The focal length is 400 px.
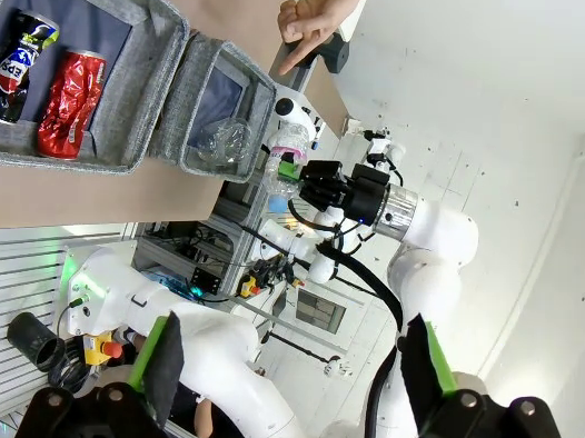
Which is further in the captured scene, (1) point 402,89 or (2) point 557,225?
(1) point 402,89

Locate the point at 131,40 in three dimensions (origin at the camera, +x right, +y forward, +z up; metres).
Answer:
(-0.214, 0.478, 0.242)

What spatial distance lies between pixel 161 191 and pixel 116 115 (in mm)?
248

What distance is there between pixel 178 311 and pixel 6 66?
571 millimetres

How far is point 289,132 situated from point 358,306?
7.796ft

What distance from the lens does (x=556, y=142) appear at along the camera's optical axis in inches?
116.89

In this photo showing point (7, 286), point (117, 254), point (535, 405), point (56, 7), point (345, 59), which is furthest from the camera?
point (345, 59)

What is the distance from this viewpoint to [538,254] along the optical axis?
305.7 cm

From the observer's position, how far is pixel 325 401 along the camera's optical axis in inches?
141.46

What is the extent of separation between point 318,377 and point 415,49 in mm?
3081

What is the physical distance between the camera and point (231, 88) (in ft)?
2.614

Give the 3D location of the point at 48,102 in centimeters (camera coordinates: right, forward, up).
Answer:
(-28.0, 39.3, 13.6)

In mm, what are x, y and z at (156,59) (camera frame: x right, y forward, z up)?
(-182, 495, 216)

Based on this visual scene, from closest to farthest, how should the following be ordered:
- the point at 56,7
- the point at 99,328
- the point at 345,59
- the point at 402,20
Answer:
the point at 56,7 → the point at 99,328 → the point at 402,20 → the point at 345,59

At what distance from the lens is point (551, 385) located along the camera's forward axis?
218.4 centimetres

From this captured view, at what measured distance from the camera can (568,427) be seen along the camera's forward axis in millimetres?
1795

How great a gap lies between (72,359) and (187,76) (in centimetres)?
71.2

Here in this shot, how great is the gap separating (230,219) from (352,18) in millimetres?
1123

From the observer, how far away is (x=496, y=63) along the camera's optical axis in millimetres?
2661

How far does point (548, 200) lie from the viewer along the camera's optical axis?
119.00 inches

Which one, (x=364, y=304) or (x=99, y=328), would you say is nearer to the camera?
(x=99, y=328)

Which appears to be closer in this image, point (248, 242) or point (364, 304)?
point (248, 242)

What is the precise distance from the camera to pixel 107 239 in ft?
2.785
